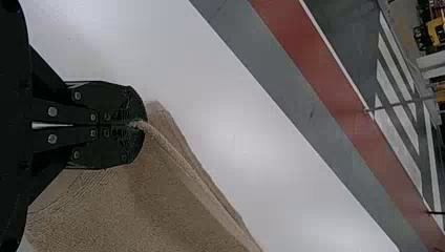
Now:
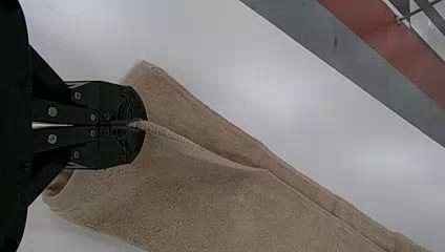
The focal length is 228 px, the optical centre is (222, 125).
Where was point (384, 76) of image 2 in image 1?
[348, 157]
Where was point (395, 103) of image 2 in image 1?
[353, 184]
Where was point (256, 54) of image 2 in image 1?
[239, 112]
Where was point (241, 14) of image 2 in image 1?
[234, 71]
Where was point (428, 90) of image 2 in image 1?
[382, 179]
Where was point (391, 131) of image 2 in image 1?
[351, 219]
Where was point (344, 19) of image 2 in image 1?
[322, 97]
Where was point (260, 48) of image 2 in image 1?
[244, 108]
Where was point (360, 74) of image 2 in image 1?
[327, 149]
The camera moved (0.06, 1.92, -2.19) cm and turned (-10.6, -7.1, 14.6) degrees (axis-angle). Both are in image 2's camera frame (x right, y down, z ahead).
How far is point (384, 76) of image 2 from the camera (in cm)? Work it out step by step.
Same point in image 1: (348, 157)
Lens distortion: small
Without the rotation = (348, 157) rotated by (10.6, 7.1, -14.6) degrees = (387, 76)
Shift in x = 387 - 384 = 3 px, too small to triangulate
Depth by eye ≈ 230.8 cm
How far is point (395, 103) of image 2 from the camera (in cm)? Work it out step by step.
Same point in image 1: (353, 184)
Lens distortion: small
Without the rotation = (353, 184) rotated by (10.6, 7.1, -14.6) degrees = (397, 104)
Shift in x = 397 - 395 = 2 px, too small to triangulate
Depth by eye ≈ 229.5 cm
